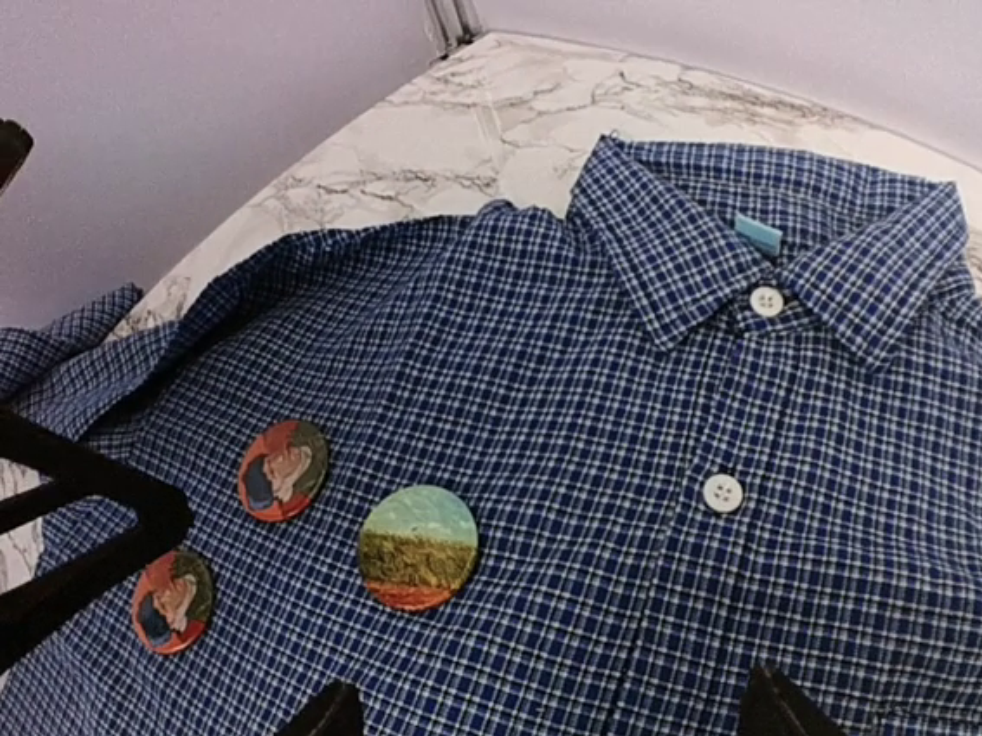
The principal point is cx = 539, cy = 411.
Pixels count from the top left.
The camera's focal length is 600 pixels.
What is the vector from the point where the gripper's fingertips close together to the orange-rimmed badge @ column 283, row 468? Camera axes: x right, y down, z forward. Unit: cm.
(-10.3, -2.9, 12.7)

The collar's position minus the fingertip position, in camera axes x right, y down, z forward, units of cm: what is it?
(12.4, -11.7, 10.1)

